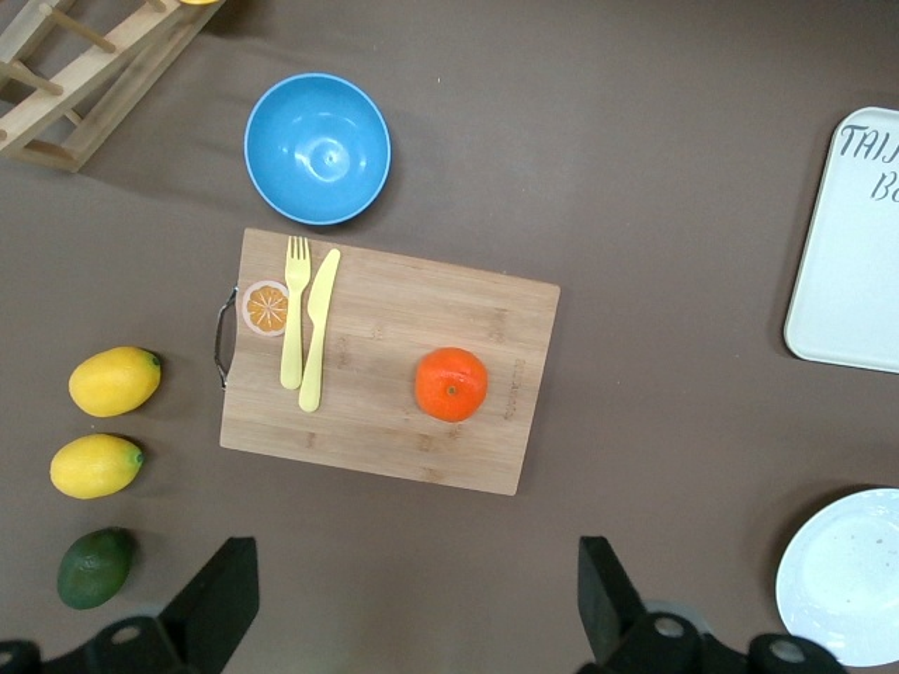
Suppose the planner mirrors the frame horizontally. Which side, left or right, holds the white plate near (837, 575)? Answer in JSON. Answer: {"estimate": "left"}
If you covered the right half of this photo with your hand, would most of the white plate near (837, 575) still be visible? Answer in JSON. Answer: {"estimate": "no"}
